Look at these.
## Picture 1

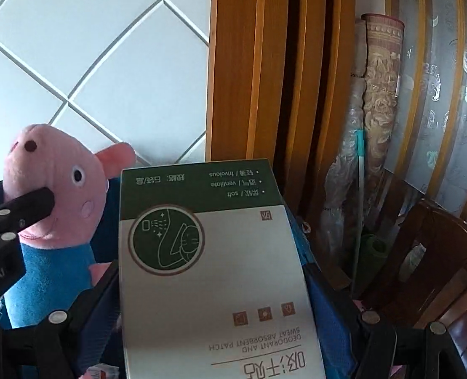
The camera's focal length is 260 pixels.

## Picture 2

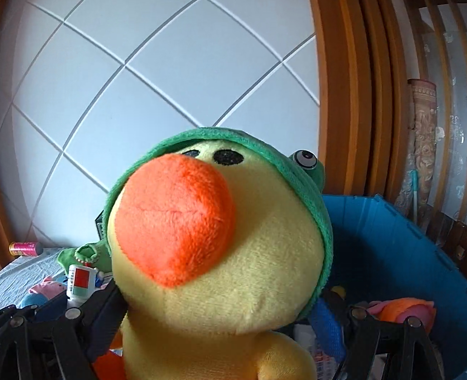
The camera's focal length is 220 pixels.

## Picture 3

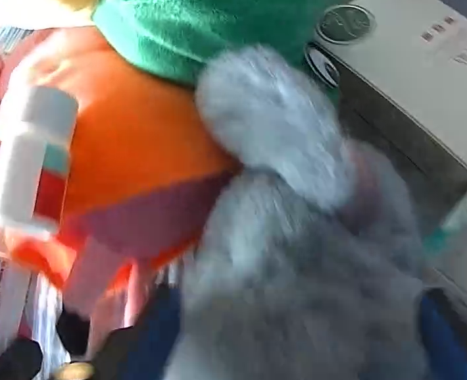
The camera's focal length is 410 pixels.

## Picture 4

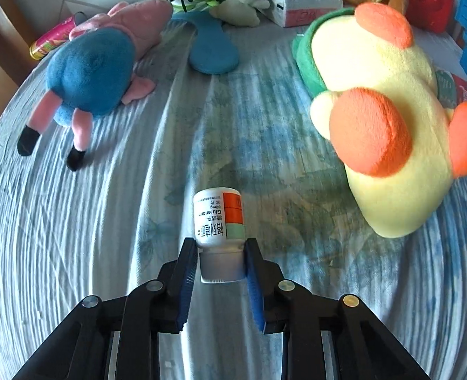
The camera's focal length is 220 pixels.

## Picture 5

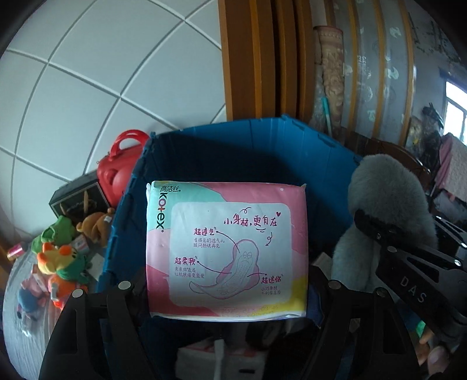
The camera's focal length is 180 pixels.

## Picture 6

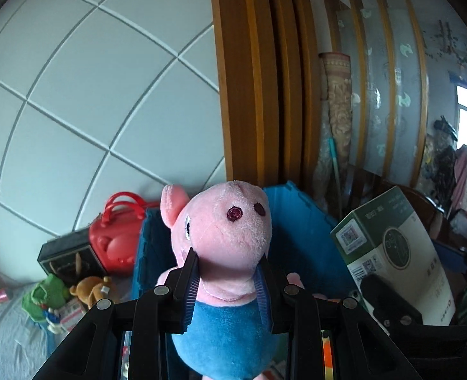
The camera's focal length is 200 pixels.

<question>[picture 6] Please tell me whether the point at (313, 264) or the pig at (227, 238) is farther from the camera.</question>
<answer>point at (313, 264)</answer>
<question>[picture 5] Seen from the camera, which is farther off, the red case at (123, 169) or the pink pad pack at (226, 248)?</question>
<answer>red case</answer>
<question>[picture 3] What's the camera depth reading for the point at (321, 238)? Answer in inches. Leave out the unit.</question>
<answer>4.8</answer>
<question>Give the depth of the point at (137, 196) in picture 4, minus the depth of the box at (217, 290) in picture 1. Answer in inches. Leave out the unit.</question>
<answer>2.4</answer>
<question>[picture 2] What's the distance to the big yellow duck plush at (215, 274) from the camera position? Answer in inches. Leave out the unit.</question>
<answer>2.8</answer>
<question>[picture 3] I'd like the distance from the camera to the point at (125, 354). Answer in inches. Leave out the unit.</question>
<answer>3.3</answer>
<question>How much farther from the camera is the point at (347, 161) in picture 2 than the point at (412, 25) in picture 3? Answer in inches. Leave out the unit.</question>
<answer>23.4</answer>
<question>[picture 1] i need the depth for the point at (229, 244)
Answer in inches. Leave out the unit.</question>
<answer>3.9</answer>
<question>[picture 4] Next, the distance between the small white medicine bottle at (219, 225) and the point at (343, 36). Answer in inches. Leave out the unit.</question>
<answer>5.5</answer>
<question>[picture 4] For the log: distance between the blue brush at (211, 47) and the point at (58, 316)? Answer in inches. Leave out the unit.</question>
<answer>12.4</answer>
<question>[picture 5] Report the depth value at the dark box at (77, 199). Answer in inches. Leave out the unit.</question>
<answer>20.1</answer>
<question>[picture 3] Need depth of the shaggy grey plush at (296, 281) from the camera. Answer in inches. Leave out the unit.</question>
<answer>4.6</answer>
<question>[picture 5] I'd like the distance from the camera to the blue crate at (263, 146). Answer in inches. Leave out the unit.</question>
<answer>21.2</answer>
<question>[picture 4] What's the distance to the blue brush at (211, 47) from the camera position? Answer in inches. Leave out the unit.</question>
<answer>7.9</answer>
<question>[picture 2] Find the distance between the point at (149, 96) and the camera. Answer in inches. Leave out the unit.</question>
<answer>27.5</answer>
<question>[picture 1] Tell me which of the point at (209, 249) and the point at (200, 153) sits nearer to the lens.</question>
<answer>point at (209, 249)</answer>
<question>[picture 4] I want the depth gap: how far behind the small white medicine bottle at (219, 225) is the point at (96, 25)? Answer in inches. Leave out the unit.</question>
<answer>1.4</answer>
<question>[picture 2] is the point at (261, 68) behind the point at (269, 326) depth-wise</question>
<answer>Yes.</answer>
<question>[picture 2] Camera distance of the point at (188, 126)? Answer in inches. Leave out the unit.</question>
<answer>29.9</answer>
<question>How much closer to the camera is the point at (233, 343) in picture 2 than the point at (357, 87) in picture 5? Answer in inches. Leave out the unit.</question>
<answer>29.3</answer>
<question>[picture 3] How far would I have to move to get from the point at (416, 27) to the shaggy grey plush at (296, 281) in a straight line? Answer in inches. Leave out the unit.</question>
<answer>6.8</answer>
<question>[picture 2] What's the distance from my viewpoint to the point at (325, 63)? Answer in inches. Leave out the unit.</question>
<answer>26.2</answer>
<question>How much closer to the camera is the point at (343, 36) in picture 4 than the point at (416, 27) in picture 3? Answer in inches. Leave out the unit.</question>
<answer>4.2</answer>
